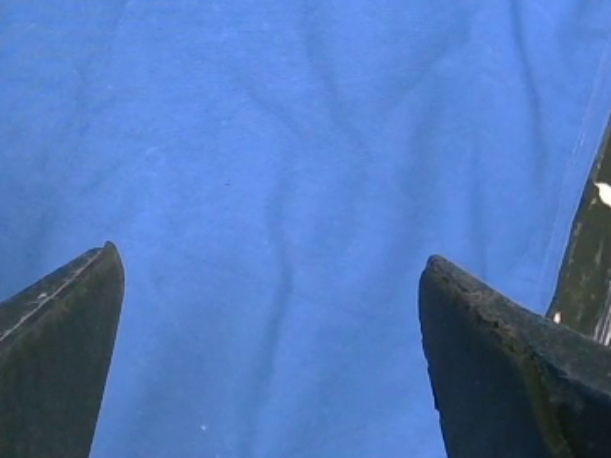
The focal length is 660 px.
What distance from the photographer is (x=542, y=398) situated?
8.3cm

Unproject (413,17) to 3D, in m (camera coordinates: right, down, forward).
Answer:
(0.057, -0.113, 0.348)

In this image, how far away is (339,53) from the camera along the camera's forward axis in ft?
1.081

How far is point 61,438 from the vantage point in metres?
0.111

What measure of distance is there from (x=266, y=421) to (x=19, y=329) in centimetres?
25.1

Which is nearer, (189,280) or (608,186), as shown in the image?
(189,280)

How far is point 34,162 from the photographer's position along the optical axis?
270 mm

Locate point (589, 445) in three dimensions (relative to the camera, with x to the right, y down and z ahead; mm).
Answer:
(29, 22, 71)

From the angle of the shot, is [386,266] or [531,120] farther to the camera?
[531,120]

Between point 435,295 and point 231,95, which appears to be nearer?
point 435,295

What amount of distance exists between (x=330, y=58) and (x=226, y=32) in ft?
0.184

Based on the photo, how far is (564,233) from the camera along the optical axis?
1.381 ft

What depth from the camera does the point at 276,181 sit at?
0.321 metres

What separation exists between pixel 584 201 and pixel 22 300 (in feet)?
1.302

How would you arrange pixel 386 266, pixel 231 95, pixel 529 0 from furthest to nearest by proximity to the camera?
pixel 529 0, pixel 386 266, pixel 231 95

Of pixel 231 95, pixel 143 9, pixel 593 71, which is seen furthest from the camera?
pixel 593 71

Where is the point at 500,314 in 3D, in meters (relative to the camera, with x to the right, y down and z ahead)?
(0.031, 0.013, 0.106)

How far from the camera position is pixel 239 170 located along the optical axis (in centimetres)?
31.2

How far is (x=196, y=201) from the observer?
304 mm

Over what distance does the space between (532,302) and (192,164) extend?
9.07 inches

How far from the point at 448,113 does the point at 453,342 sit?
0.263m

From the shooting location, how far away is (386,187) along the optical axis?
35.1cm

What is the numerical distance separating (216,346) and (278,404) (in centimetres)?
4.7
